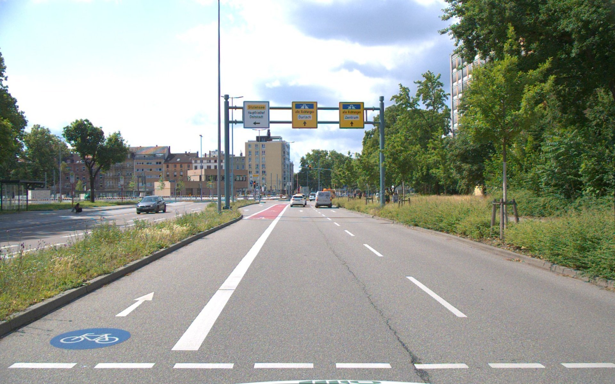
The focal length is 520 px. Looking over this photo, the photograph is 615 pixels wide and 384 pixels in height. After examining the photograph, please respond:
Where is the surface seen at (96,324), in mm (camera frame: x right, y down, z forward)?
(-2413, 1444, 5781)

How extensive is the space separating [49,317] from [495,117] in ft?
41.8

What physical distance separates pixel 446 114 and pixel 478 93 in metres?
55.2

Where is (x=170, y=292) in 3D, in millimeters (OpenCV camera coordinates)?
(-2101, 1461, 7649)

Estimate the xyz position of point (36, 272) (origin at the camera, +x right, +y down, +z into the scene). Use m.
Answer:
(-4.04, 1.17, 7.55)

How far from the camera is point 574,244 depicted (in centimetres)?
952

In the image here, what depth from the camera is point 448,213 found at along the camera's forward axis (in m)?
18.3

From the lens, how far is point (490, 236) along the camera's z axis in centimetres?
1511

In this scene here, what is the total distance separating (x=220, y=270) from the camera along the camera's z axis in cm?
970

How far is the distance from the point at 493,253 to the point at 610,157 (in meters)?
11.2

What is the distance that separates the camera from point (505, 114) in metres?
15.6

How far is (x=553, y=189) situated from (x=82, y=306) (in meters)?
22.1

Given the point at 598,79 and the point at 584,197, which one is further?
the point at 598,79

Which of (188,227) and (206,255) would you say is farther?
(188,227)

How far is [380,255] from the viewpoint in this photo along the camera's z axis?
40.8 feet

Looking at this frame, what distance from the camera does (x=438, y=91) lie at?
66681 mm

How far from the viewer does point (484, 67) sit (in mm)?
14964

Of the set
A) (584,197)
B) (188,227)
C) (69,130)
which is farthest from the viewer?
(69,130)

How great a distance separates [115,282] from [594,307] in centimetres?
711

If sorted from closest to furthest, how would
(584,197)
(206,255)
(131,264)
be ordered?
(131,264), (206,255), (584,197)

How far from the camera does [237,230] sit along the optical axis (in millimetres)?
19626

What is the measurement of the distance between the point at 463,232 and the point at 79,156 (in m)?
65.0

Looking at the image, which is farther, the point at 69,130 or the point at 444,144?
the point at 69,130
